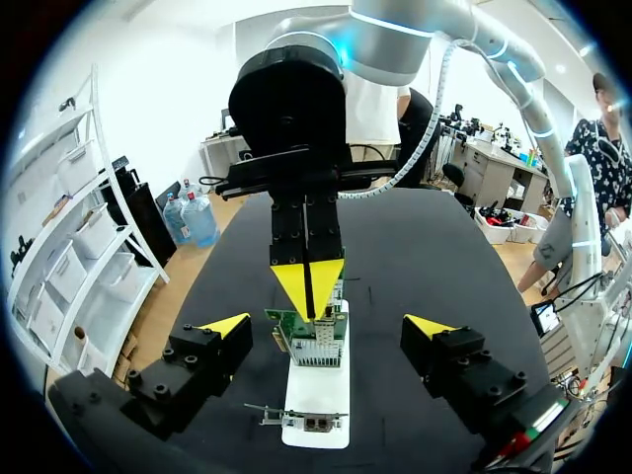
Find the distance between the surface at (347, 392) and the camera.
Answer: 21.3 cm.
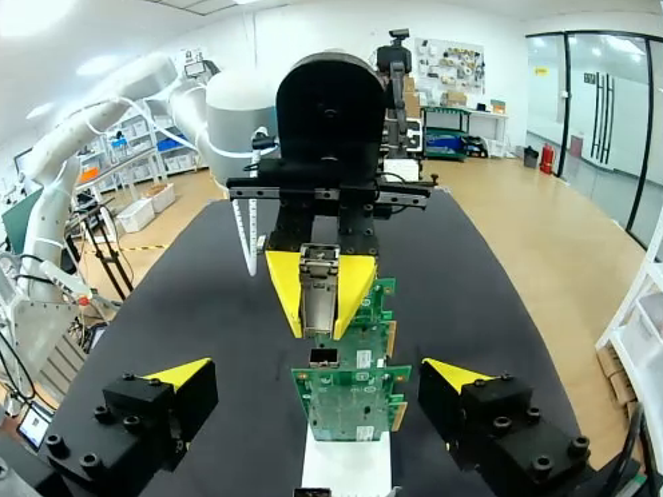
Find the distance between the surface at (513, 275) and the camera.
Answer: 149.1 cm.
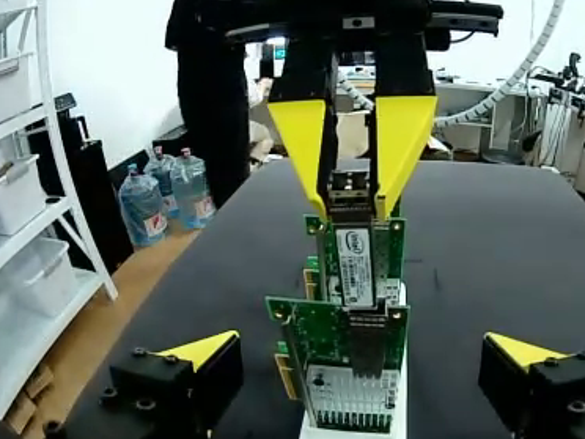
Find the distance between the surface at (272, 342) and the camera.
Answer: 31.3 cm.
